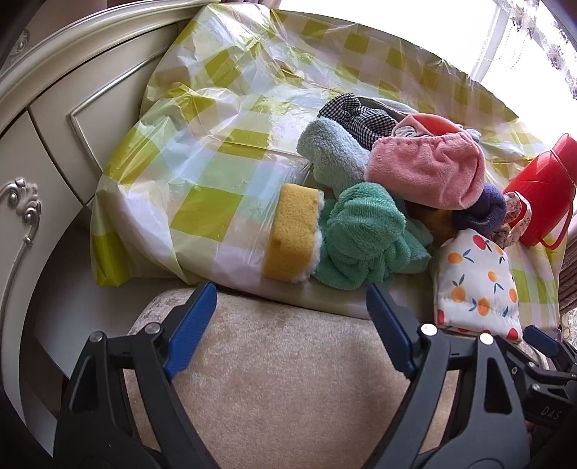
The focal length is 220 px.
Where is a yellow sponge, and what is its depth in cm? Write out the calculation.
Pixel: (290, 231)
Edge pixels: (270, 229), (322, 239)
Span in the image = sqrt((322 - 270)^2 + (239 - 229)^2) = 53 px
True span: about 3.1 cm
Distance = focal length * true span / span in the image = 220 * 3.1 / 53 = 12.9 cm
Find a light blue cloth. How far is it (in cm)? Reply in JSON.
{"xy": [330, 152], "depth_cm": 16.8}
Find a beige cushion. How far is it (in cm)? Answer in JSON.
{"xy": [289, 379], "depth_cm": 9.6}
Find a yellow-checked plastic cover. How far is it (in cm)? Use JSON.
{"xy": [224, 119], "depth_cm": 27.1}
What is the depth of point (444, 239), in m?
0.203
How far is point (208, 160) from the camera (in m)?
0.233
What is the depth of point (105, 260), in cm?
14.6
